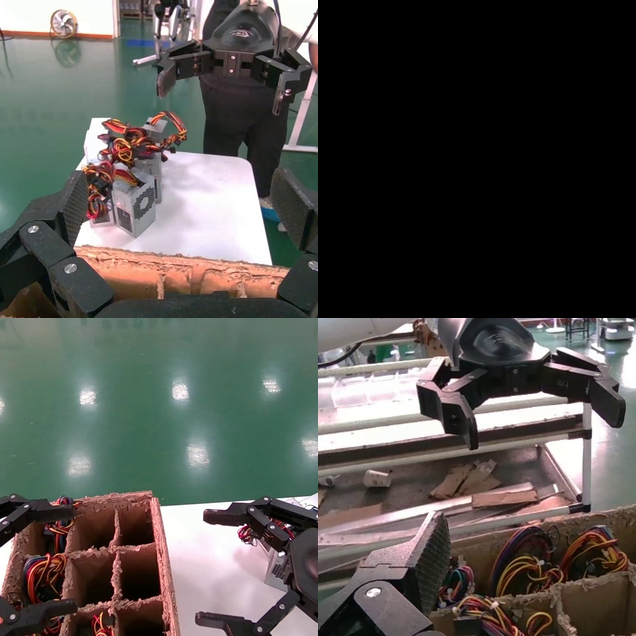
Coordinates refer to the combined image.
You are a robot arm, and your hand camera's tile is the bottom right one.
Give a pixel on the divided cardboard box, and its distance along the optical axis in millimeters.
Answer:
[616,607], 438 millimeters

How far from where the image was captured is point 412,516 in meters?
1.535

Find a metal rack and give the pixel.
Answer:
(414, 467)

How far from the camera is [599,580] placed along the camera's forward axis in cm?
42.0

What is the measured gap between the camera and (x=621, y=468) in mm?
2781

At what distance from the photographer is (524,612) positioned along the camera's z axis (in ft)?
1.370

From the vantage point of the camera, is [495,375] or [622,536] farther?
[622,536]

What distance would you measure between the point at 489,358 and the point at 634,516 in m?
0.292

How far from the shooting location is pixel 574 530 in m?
0.491

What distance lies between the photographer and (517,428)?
1.190 m

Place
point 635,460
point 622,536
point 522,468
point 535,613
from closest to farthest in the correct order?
point 535,613, point 622,536, point 522,468, point 635,460

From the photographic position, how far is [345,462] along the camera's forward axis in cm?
118.0

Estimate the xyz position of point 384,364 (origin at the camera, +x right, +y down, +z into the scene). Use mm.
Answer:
(-359, -451, 1726)

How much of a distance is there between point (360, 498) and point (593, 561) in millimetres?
1414

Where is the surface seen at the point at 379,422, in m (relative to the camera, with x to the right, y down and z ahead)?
(-0.258, -0.149, 1.172)

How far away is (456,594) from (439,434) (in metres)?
0.814

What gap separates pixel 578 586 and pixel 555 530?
3.56 inches

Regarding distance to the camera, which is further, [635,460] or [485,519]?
[635,460]

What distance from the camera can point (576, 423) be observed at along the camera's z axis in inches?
47.01
